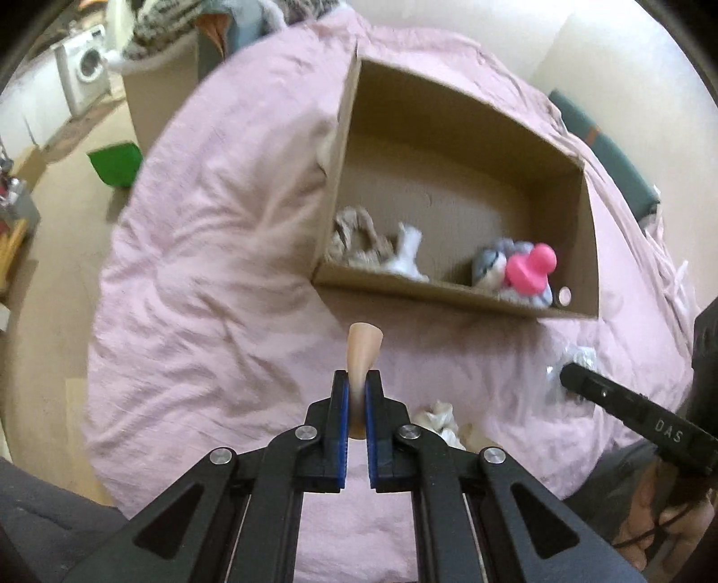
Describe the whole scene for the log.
A black two-jaw gripper holds a slim beige object above a rumpled pink cloth. An open cardboard box with a few small items in it, including a bright pink one, sits on the cloth. A front-loading washing machine is visible in the background at the upper left.
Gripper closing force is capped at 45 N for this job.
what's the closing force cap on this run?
45 N
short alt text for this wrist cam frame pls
Gripper holding a beige object over pink fabric
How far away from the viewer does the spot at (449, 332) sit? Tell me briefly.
It's about 9.6 in away.
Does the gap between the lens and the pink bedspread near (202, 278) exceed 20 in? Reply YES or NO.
NO.
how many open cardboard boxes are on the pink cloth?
There is one open cardboard box.
